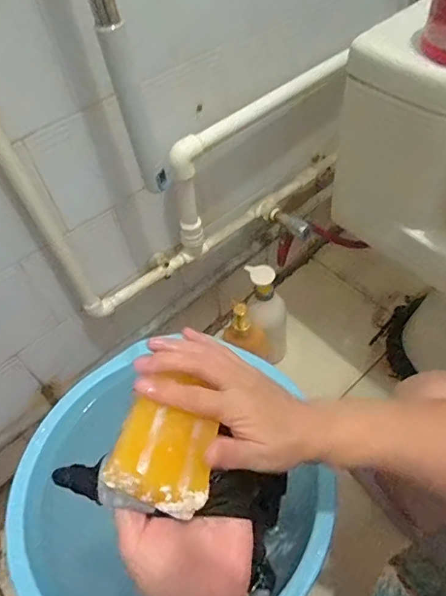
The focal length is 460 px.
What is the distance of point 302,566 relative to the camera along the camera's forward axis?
459 mm

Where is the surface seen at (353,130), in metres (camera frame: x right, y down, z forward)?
(0.182, -0.233, 0.617)

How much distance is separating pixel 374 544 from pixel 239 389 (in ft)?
1.98

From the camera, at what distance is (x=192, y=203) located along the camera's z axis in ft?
2.33

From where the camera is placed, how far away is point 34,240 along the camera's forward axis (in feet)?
2.02

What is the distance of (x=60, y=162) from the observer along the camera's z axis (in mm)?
580

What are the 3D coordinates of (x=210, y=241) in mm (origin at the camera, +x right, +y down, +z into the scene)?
(-21, -104, 834)

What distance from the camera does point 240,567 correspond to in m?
0.32

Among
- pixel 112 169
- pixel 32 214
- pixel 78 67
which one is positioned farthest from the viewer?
pixel 112 169

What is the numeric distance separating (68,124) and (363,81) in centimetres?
36.2

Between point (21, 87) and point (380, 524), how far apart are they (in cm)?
84.4

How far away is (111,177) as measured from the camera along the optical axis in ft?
2.12

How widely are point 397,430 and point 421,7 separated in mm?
473

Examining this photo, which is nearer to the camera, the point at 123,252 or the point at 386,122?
the point at 386,122

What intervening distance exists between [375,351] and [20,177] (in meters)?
0.77

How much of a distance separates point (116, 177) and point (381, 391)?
2.160 ft

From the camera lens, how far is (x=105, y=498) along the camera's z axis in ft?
1.03

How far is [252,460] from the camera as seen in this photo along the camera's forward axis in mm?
337

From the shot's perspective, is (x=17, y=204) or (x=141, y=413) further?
(x=17, y=204)

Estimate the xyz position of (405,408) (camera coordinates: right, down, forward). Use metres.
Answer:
(0.155, 0.092, 0.387)

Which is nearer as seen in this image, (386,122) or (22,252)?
(386,122)

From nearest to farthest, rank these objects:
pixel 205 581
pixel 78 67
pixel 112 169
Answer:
1. pixel 205 581
2. pixel 78 67
3. pixel 112 169

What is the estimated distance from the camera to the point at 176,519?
1.028 feet
